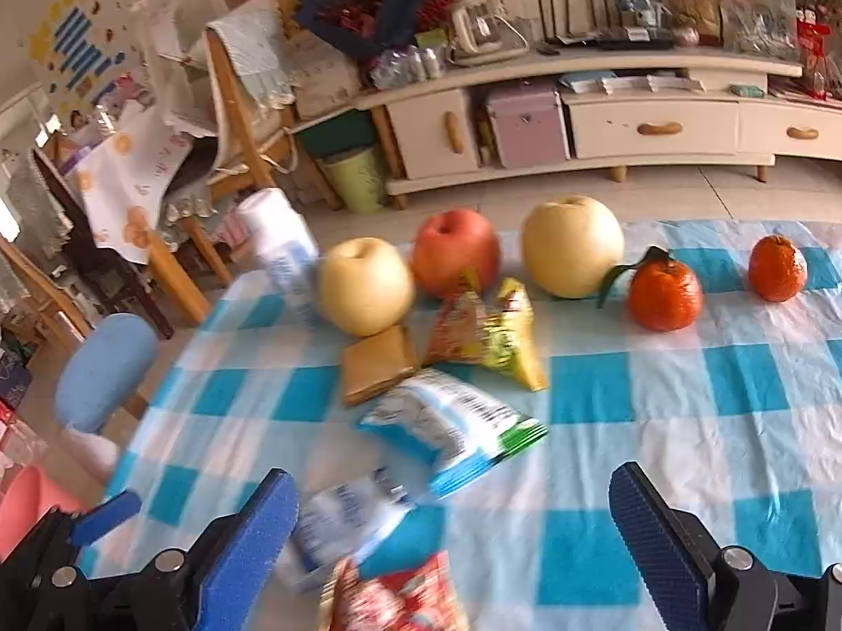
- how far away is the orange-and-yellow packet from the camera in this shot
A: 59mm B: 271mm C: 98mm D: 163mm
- B
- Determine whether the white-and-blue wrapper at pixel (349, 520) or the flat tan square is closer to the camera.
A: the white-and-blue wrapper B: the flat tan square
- A
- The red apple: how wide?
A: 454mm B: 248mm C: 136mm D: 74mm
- D
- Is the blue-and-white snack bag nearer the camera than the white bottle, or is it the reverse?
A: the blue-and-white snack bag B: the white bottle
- A
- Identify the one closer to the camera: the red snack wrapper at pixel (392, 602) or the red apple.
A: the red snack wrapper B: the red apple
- A
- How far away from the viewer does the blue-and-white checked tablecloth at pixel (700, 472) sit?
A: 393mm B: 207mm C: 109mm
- B
